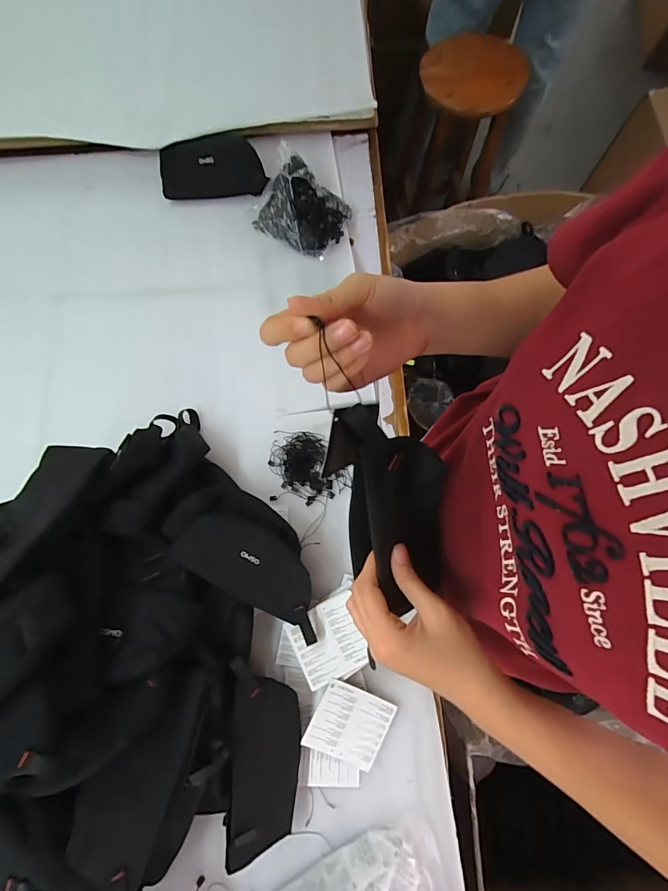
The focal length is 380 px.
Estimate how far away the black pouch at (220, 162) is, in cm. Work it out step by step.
Edges: (159, 170), (261, 162)
Real size: about 18.4 cm
Size in the image = sqrt((261 - 159)^2 + (170 - 162)^2) = 102 px
Distance = focal length * real size / size in the image = 380 * 18.4 / 102 = 68.5 cm
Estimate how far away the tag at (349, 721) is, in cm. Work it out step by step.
Edges: (366, 691), (336, 760)
Real size: about 9.7 cm
Size in the image = sqrt((366 - 336)^2 + (760 - 691)^2) = 75 px
Distance = focal length * real size / size in the image = 380 * 9.7 / 75 = 49.1 cm
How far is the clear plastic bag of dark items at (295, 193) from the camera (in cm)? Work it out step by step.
Edges: (266, 186), (344, 228)
Real size: about 15.5 cm
Size in the image = sqrt((344 - 266)^2 + (228 - 186)^2) = 89 px
Distance = focal length * real size / size in the image = 380 * 15.5 / 89 = 66.2 cm
